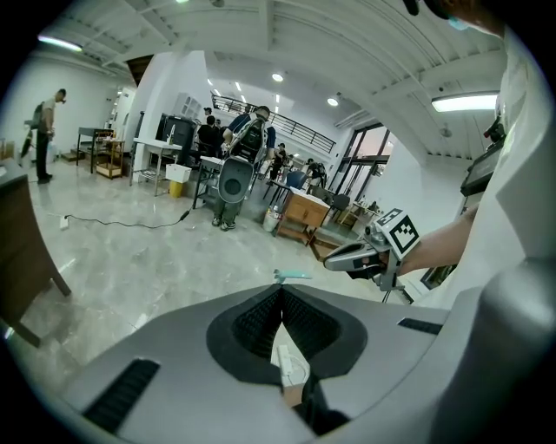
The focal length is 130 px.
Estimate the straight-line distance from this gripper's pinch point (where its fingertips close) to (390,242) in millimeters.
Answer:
199

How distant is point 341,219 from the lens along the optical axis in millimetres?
3602

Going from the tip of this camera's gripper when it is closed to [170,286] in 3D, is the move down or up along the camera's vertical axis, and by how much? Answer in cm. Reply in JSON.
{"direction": "down", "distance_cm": 40.7}

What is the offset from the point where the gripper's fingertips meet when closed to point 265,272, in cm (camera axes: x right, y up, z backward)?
(-15.4, -46.5, -116.4)

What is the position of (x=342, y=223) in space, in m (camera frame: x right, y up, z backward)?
(1.845, -0.046, -3.640)

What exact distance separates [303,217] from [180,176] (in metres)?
1.954

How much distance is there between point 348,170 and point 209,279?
6.312 m

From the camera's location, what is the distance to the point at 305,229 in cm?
236.5

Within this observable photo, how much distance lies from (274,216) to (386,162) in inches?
171.92

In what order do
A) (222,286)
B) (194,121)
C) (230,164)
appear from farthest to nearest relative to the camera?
(194,121), (230,164), (222,286)

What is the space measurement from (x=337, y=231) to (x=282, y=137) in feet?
17.575

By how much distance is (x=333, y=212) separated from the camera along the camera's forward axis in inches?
152.60

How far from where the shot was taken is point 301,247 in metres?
2.064

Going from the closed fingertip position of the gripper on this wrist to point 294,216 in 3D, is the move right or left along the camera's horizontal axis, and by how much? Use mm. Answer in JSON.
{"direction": "right", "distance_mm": 213}

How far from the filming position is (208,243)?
4.256ft

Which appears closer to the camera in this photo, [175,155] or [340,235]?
[175,155]

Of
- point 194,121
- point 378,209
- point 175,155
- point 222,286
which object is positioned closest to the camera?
point 222,286

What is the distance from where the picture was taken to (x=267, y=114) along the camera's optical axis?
128.2cm

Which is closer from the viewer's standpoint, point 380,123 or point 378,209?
point 378,209

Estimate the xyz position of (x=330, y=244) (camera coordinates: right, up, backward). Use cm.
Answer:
(86.7, -40.0, -214.7)

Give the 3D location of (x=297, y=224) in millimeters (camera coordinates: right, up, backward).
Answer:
(304, -42, -2241)

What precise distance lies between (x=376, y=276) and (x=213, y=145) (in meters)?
3.099

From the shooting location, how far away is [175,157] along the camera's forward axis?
5.774ft

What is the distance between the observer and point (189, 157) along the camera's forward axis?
7.816 feet

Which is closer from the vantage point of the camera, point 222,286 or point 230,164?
point 222,286

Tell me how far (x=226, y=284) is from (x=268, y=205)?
1655mm

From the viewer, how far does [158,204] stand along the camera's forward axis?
1435 millimetres
